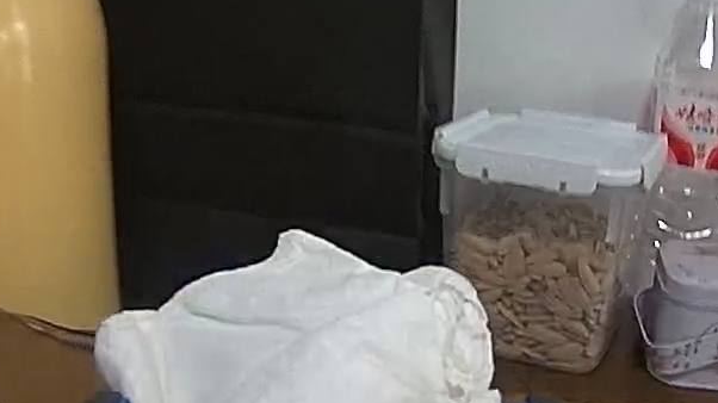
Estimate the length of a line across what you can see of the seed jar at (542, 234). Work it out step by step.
Physical size ≈ 10.8 cm
Opposite edges: (443, 209), (631, 257)
Size in pixels = sqrt((631 - 443)^2 + (257 - 209)^2) = 194 px
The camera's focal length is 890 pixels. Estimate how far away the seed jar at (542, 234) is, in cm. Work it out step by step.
Depth = focal length * physical size / size in pixels = 890 * 10.8 / 194 = 49.5 cm
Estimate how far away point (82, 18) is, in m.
0.450
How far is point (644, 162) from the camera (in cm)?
45.0
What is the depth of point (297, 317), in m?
0.149
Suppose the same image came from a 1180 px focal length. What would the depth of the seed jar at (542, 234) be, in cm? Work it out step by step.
Depth = focal length * physical size / size in pixels = 1180 * 10.8 / 194 = 65.7 cm
